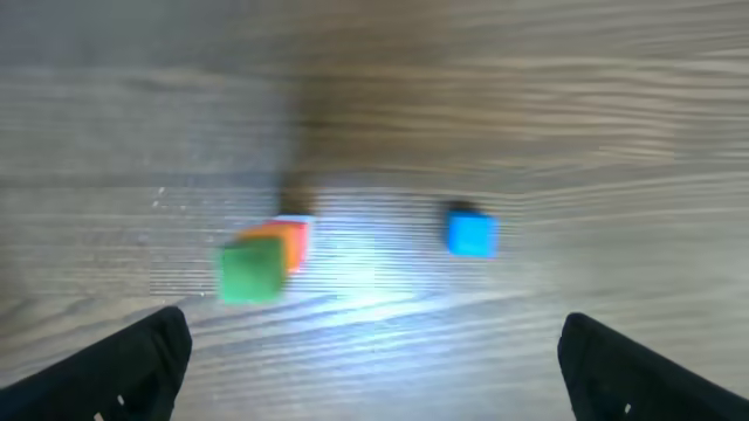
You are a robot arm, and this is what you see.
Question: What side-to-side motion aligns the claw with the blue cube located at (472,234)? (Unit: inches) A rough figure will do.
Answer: right 2

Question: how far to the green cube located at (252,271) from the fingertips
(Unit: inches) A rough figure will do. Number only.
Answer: 3

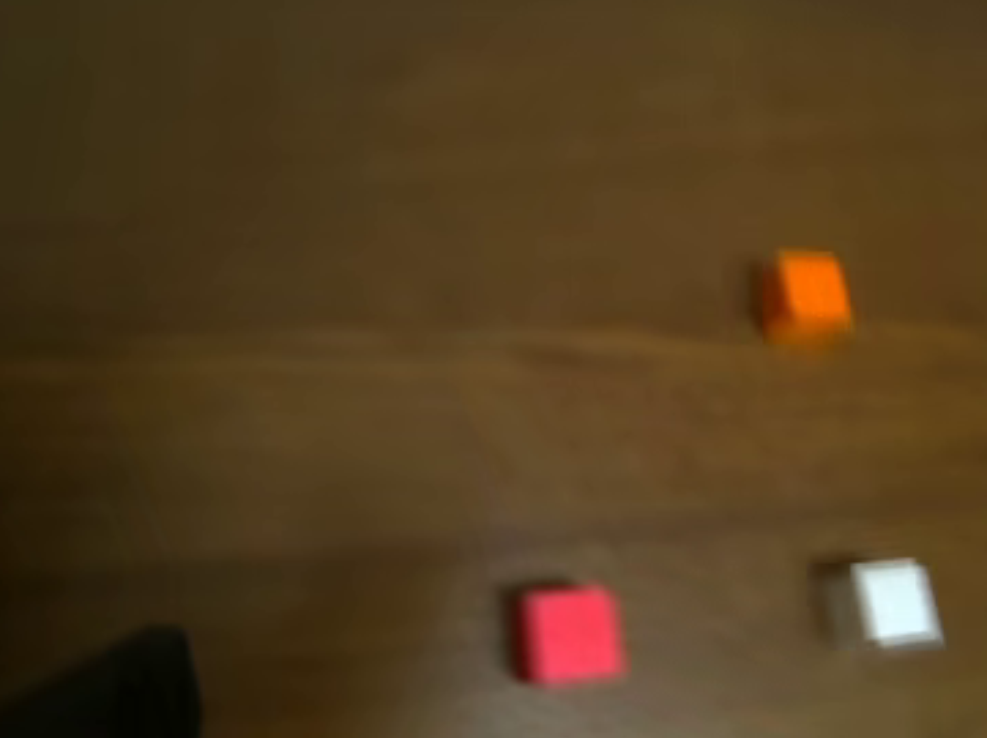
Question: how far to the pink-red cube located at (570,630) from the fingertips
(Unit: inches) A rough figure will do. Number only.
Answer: 7

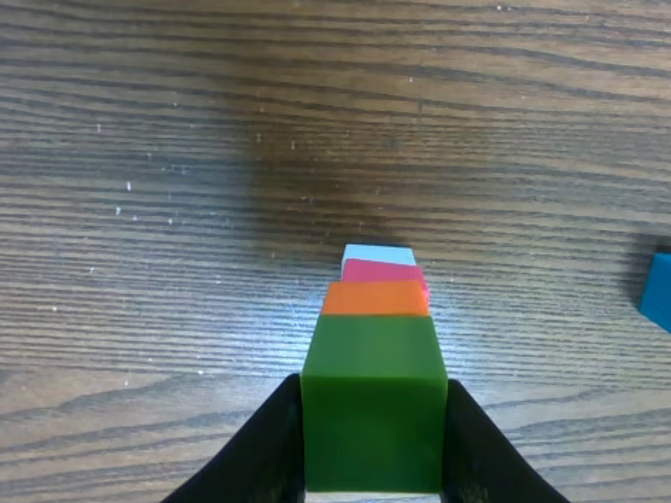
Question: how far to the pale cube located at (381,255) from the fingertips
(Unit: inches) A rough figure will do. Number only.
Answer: 3

